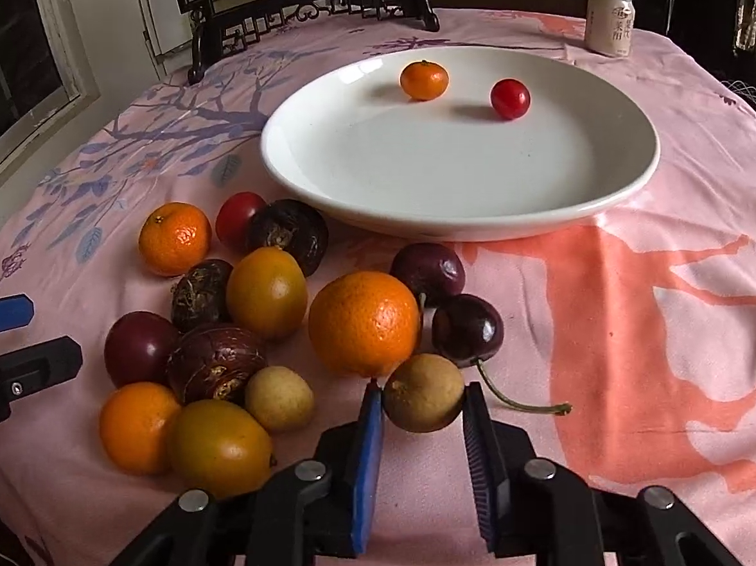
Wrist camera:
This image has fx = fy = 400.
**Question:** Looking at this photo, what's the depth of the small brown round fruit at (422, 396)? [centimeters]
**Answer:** It's about 11.3 centimeters away.

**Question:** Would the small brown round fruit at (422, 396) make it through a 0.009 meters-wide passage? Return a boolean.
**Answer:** false

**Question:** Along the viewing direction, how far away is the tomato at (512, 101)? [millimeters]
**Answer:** Depth: 250 millimeters.

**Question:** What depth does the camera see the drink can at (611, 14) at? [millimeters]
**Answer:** 368 millimeters.

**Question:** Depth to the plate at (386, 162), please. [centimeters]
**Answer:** The plate at (386, 162) sits about 23.7 centimeters away.

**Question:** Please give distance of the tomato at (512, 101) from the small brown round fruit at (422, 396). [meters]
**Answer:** roughly 0.225 meters

